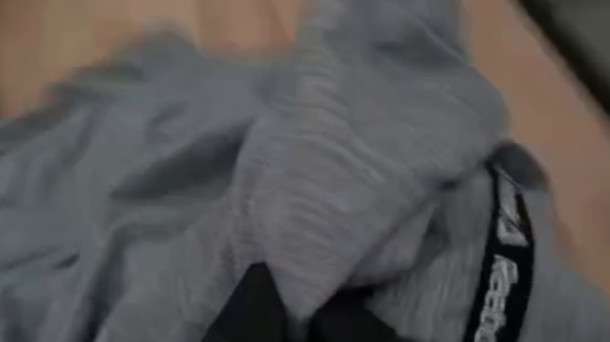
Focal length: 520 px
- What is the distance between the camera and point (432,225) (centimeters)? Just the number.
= 11.8
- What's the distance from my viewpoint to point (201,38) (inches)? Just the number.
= 12.4
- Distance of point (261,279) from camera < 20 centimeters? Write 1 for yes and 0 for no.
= 1
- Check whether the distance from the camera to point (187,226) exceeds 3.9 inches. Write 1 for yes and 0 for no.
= 1
